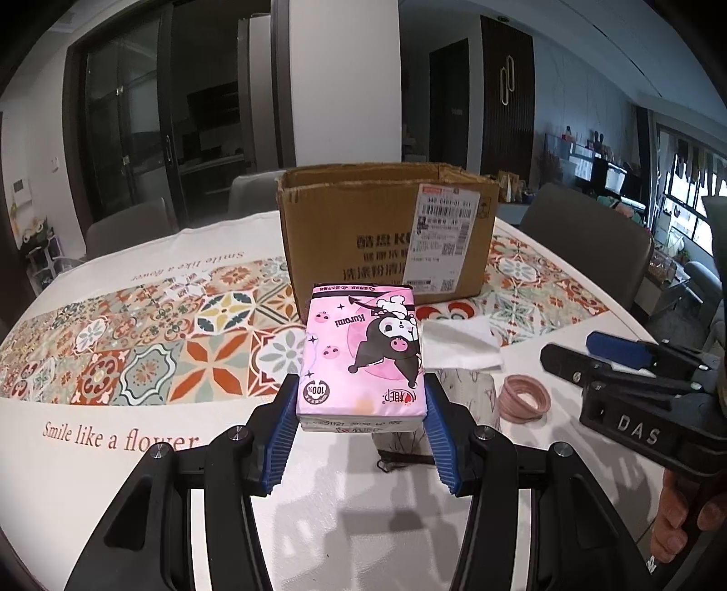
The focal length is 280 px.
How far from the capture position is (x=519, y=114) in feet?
6.26

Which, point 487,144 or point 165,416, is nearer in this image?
point 165,416

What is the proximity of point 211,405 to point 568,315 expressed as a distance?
1.455 feet

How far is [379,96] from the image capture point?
3.846 ft

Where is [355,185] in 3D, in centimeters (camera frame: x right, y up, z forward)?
(-0.5, 10.9, 23.1)

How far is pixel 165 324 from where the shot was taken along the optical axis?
319mm

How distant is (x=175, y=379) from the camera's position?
24.2cm

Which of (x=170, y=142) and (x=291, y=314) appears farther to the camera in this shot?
(x=170, y=142)

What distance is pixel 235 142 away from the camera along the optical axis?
9.338 ft

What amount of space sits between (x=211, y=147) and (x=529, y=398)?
3.97 meters

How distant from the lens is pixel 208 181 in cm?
276.3

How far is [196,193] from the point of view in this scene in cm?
279.7

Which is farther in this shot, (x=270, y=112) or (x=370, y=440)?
(x=270, y=112)

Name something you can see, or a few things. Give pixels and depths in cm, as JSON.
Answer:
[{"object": "pink tissue pack", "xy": [361, 359], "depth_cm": 11.4}]

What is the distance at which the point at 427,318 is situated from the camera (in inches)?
12.45

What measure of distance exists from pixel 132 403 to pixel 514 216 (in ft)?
8.87

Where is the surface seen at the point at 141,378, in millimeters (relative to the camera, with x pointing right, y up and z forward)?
(-248, -79, 239)

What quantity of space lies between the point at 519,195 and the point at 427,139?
1.64 meters
